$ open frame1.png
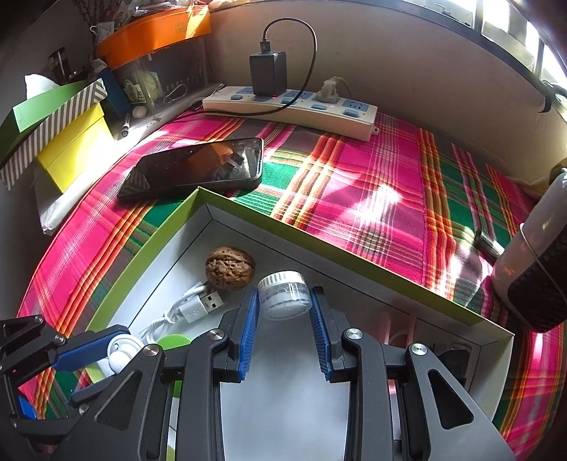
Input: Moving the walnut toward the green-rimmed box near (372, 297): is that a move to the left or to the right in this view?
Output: right
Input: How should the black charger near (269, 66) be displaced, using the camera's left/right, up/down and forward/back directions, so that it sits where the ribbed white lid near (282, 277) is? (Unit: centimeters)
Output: 1.7 cm right; 24.2 cm down; 11.0 cm back
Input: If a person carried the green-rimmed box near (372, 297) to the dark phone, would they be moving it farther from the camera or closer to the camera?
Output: farther
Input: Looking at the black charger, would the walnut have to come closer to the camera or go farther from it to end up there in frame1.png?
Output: farther
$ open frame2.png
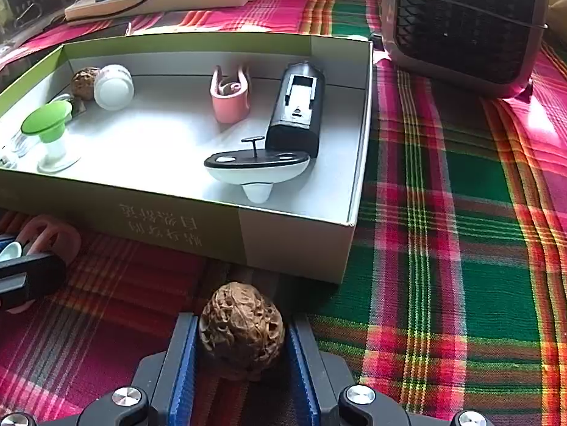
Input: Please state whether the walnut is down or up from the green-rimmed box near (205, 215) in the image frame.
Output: down
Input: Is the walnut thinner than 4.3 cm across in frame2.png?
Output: yep
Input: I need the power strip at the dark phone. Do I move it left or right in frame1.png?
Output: left
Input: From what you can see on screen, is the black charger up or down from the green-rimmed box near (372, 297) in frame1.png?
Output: up
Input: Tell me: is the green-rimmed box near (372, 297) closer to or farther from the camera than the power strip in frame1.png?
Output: closer
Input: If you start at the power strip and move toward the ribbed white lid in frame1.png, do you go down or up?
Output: down
